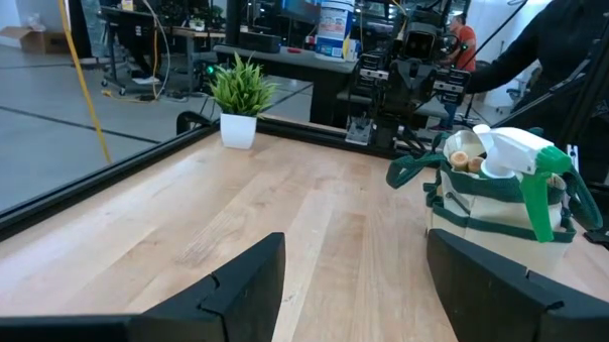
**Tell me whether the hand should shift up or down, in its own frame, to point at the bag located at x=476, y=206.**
Down.

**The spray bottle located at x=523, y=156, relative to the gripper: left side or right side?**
Right.

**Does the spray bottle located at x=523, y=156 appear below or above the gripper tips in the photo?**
Above.

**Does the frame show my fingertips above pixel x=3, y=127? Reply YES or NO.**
NO.

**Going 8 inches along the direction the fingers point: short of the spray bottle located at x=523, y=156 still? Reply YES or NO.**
NO.

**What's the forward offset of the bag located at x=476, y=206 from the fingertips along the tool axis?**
Roughly 6.4 inches.

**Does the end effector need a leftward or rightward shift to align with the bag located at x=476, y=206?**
Right.

